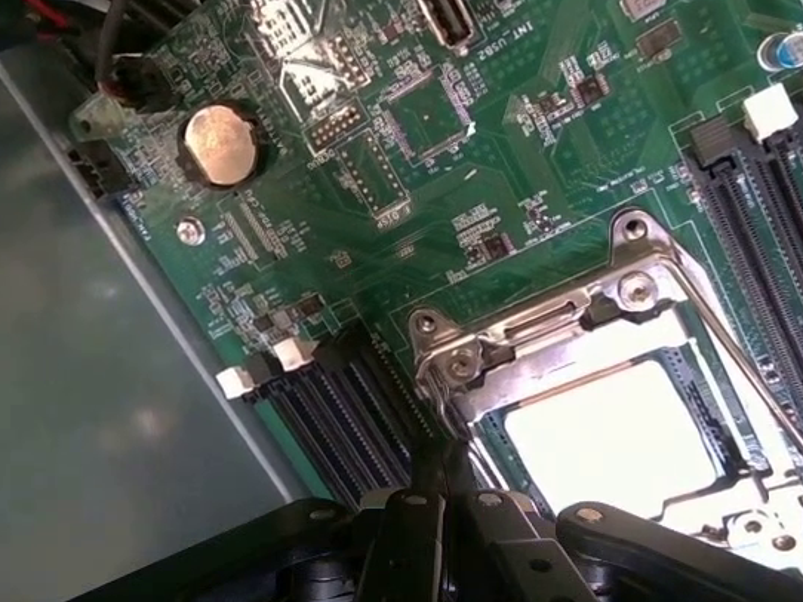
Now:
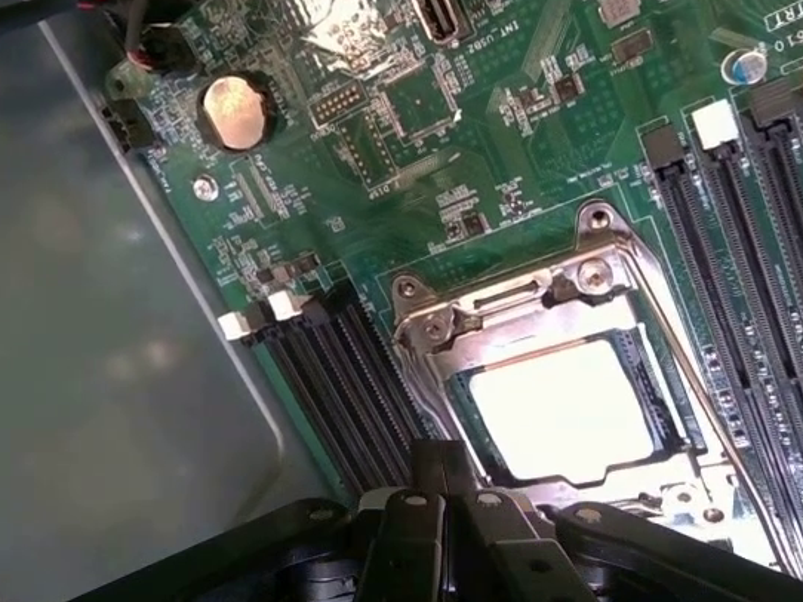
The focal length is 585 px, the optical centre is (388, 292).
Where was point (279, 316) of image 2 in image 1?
[286, 366]
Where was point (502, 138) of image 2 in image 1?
[523, 150]
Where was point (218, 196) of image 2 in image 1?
[205, 239]
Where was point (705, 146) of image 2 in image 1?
[760, 136]
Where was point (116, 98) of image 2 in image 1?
[83, 140]
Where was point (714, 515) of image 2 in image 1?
[785, 542]
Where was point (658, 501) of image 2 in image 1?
[723, 533]
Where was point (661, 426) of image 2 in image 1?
[720, 449]
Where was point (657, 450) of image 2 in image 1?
[719, 476]
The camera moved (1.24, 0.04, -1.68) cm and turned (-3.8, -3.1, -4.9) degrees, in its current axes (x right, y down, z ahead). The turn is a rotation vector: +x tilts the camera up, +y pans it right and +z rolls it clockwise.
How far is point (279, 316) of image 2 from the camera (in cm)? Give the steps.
In image 1: (286, 366)
Lens distortion: small
With the camera's turn undone = (286, 366) rotated by (3.8, 3.1, 4.9) degrees = (315, 319)
Parallax in x = 315 - 279 = 36 px
Pixels from centre = 315 - 388 = -73 px
Depth = (focal length · move right - pixels from centre · move ahead) / parallax = (585 · 1.24 - (-73) · (-1.68)) / 36 = (725.4 - 122.64) / 36 = 602.76 / 36 = 16.7 cm
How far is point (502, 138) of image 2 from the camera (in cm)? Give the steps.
In image 1: (523, 150)
Lens distortion: small
With the camera's turn undone = (523, 150) rotated by (3.8, 3.1, 4.9) degrees = (573, 120)
Parallax in x = 573 - 502 = 71 px
Pixels from centre = 573 - 388 = 185 px
Depth = (focal length · move right - pixels from centre · move ahead) / parallax = (585 · 1.24 - 185 · (-1.68)) / 71 = (725.4 - (-310.8)) / 71 = 1036.2 / 71 = 14.6 cm
